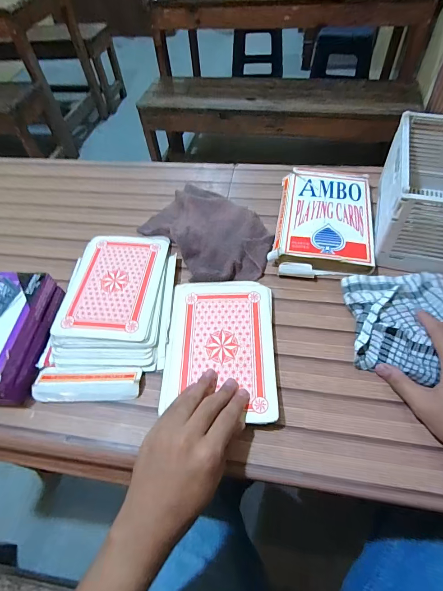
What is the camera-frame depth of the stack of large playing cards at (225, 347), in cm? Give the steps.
Opposite edges: (247, 281), (248, 424)
Actual size across the view ≈ 17.8 cm
Size in the image = sqrt((248 - 247)^2 + (424 - 281)^2) = 143 px
Focal length ≈ 330 px
Distance from the camera = focal length * actual size / size in the image = 330 * 17.8 / 143 = 41.1 cm
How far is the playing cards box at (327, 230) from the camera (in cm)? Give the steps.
Opposite edges: (314, 170), (314, 278)
Actual size across the view ≈ 16.8 cm
Size in the image = 278 - 170 = 108 px
Distance from the camera = focal length * actual size / size in the image = 330 * 16.8 / 108 = 51.3 cm
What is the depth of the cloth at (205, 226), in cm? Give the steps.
Opposite edges: (174, 196), (262, 276)
Actual size across the view ≈ 18.8 cm
Size in the image = sqrt((262 - 174)^2 + (276 - 196)^2) = 119 px
Distance from the camera = focal length * actual size / size in the image = 330 * 18.8 / 119 = 52.1 cm
